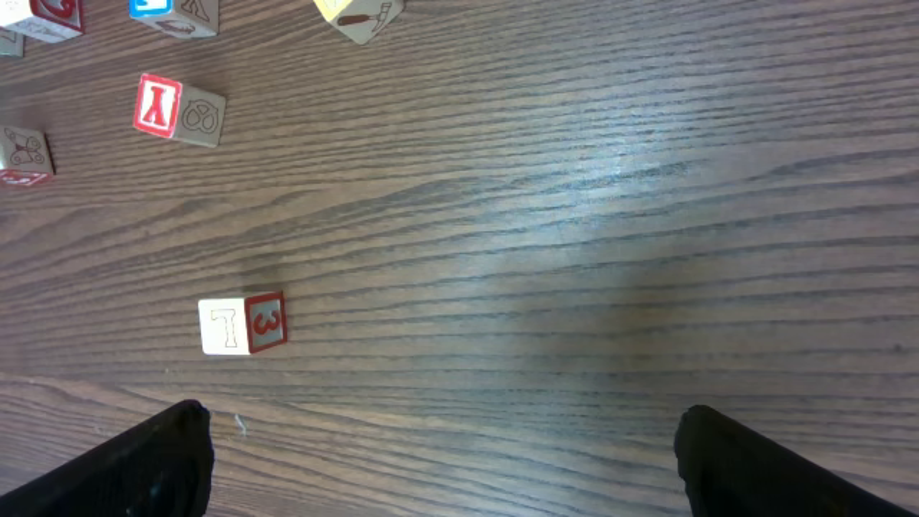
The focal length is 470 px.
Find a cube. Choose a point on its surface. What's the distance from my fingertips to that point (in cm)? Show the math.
Where the fingertips would meet: pixel (454, 427), depth ~ 9.5 cm
Cube: pixel (244, 322), depth ~ 23.5 cm
Ahead = object depth - fingertip depth = 23.5 - 9.5 = 14.0 cm
Right of the fingertips ~ -10.6 cm
Down from the fingertips ~ -0.2 cm
Straight-line distance = sqrt(ahead**2 + right**2 + down**2) = sqrt(14.0**2 + (-10.6)**2 + (-0.2)**2) = 17.6 cm
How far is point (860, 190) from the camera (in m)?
0.174
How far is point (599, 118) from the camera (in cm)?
20.3
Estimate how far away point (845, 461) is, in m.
0.181
